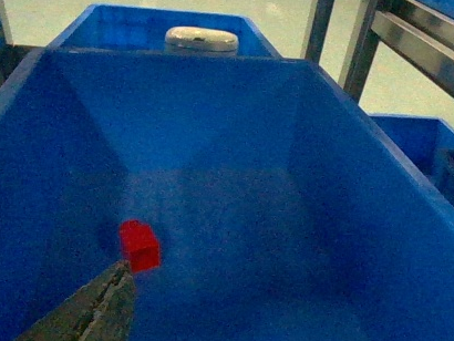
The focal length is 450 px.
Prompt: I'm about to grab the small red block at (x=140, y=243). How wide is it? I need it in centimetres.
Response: I'd estimate 3.5 cm.

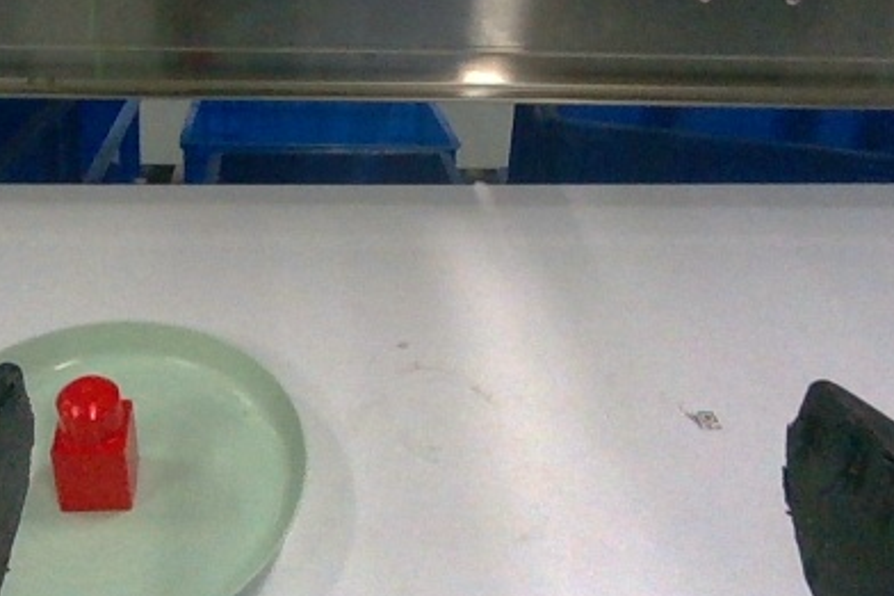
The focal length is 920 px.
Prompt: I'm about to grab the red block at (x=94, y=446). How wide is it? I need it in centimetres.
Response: I'd estimate 3.4 cm.

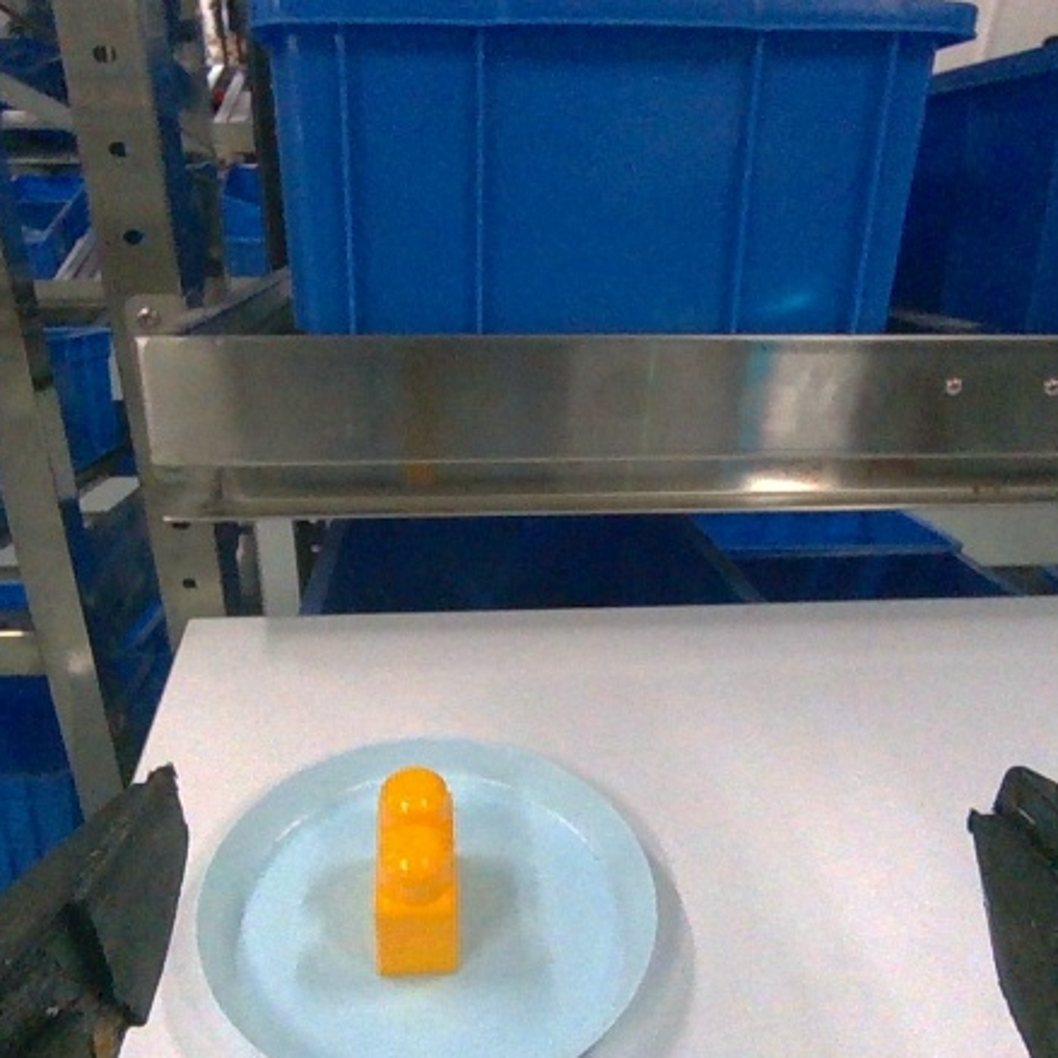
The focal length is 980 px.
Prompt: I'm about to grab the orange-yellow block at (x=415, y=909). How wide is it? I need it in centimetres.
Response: I'd estimate 2.7 cm.

